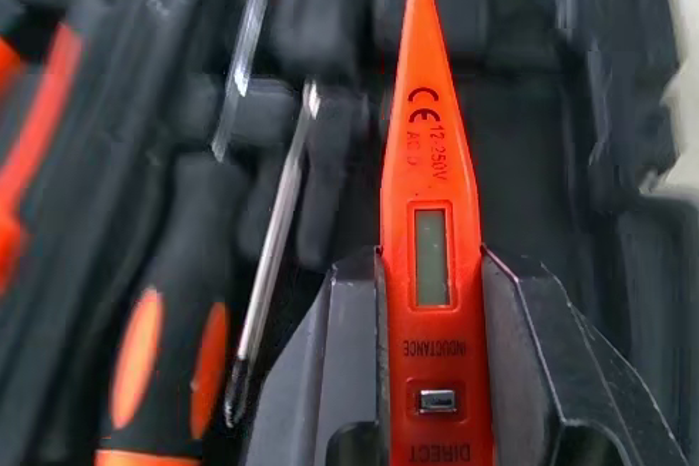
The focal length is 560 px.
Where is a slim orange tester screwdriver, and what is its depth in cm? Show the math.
Location: (430, 248)
Opposite edges: (381, 245), (479, 242)
Size in the image = √((479 − 381)² + (245 − 242)²) = 98 px
True size ≈ 1.6 cm
Distance = focal length × true size ÷ size in the image = 560 × 1.6 ÷ 98 = 9.1 cm
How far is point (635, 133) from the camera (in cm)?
13.9
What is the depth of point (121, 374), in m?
0.127
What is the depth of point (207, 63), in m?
0.175
